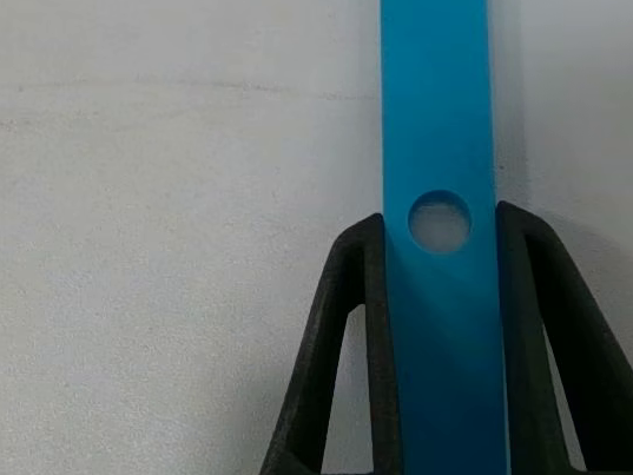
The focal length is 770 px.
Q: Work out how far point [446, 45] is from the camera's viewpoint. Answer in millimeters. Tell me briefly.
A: From where the picture was taken, point [446, 45] is about 126 mm away.
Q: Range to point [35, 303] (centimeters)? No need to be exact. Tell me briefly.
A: Point [35, 303] appears at a camera distance of 14 cm.
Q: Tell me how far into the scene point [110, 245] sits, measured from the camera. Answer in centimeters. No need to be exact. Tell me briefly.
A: From the viewpoint of this photo, point [110, 245] is 14 cm away.
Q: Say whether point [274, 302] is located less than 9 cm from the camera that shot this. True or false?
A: false
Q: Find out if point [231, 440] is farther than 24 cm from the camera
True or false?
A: false
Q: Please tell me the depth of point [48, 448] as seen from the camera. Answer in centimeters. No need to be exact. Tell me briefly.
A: The range from the camera to point [48, 448] is 13 cm.
